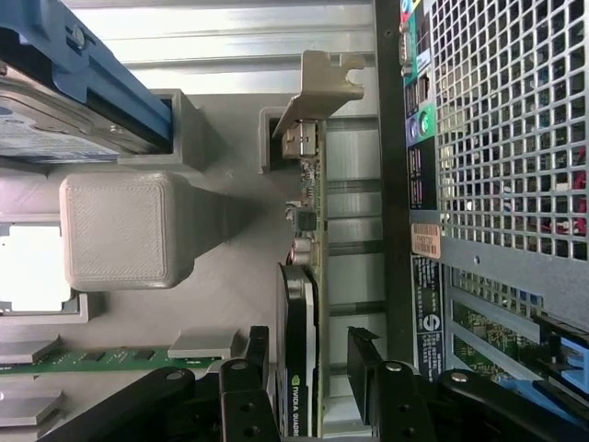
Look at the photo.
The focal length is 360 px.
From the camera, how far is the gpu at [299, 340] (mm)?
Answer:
It's 152 millimetres away.
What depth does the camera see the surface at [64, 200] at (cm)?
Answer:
The camera is 8.5 centimetres from the surface at [64, 200].
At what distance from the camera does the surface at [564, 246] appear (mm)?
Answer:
It's about 99 millimetres away.
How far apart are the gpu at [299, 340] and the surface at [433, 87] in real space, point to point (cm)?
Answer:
It's about 13.5 centimetres.
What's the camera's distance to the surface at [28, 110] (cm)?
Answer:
That's 10.8 centimetres.
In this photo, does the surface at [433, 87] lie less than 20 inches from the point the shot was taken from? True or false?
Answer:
True.
